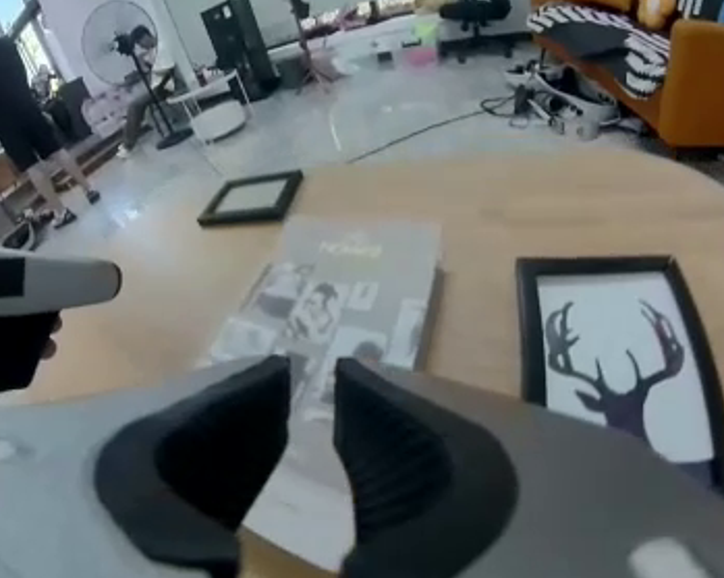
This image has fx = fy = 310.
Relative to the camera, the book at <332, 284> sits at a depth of 30.5 cm.
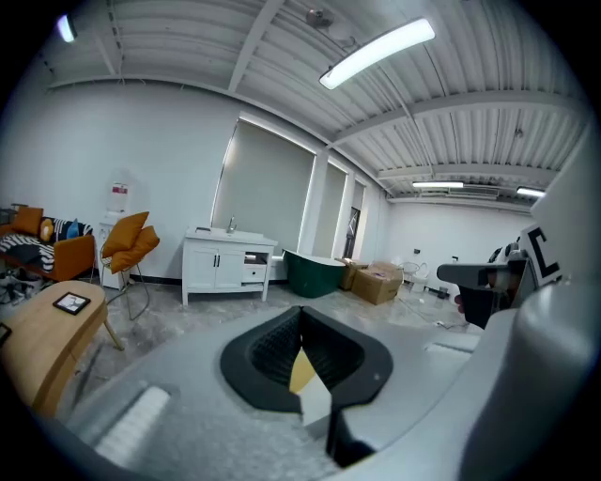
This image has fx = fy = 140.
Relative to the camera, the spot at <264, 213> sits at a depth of 211.9 cm.
